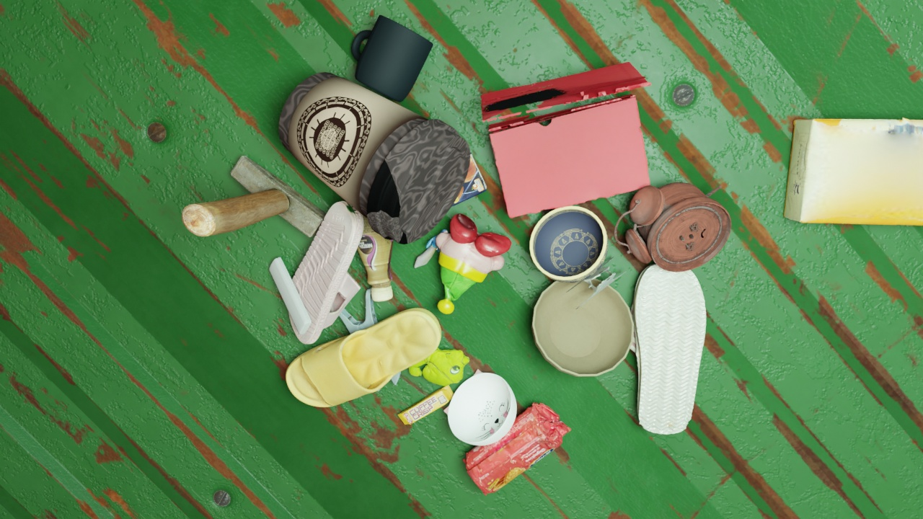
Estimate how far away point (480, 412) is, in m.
1.005
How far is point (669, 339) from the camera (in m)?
0.981
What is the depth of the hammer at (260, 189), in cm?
88.6
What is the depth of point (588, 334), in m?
0.969
